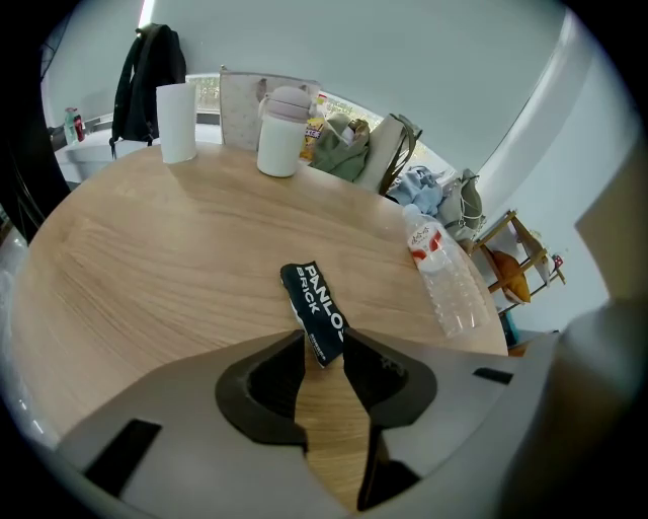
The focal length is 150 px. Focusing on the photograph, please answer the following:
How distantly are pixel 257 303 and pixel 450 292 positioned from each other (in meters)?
0.22

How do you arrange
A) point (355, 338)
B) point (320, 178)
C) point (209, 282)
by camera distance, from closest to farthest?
point (355, 338)
point (209, 282)
point (320, 178)

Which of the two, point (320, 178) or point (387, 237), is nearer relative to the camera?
point (387, 237)

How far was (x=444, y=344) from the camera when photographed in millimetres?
149

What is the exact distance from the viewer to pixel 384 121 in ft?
1.03

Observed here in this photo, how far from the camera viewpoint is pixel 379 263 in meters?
0.19

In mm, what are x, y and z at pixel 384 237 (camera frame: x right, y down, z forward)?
(99, -32, 232)

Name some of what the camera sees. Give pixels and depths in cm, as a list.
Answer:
- wrapper (315,309): 12.3 cm

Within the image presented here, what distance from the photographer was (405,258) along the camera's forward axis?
219 millimetres

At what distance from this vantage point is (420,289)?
19.1 cm

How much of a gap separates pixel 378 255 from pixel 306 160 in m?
0.41

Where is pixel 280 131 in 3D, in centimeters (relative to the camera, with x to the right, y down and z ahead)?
(-5.7, -17.6, 17.4)

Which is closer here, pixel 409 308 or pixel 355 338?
pixel 355 338

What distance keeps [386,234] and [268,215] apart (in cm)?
18.3

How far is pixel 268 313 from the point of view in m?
0.11

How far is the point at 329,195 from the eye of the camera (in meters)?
0.25

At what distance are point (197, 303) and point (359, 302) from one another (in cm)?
14.4

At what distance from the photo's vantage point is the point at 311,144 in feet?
1.35
